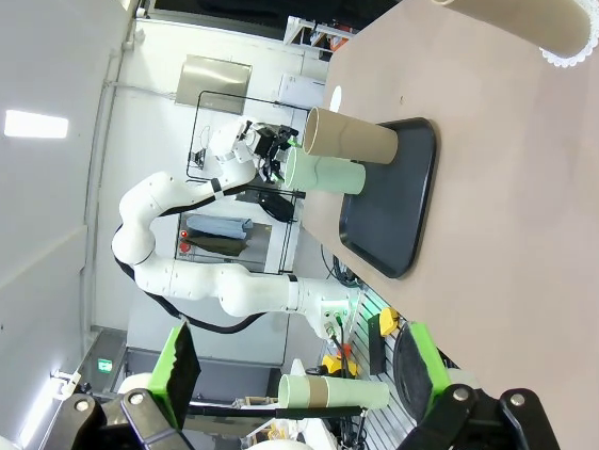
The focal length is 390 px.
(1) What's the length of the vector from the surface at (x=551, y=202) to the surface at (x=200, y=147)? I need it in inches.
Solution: 165.5 in
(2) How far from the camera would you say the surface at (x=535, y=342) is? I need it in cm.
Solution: 31.7 cm
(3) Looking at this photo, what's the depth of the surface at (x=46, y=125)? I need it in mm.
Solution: 2684 mm
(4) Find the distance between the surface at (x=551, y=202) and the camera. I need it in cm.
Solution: 32.7 cm
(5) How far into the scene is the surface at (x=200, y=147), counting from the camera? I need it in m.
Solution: 4.214 m
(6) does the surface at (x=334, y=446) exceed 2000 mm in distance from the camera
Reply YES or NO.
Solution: NO
